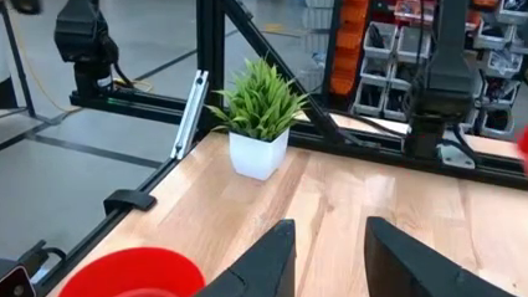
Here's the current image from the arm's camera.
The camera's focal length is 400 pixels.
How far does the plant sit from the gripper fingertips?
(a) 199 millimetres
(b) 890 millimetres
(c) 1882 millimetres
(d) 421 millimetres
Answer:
d
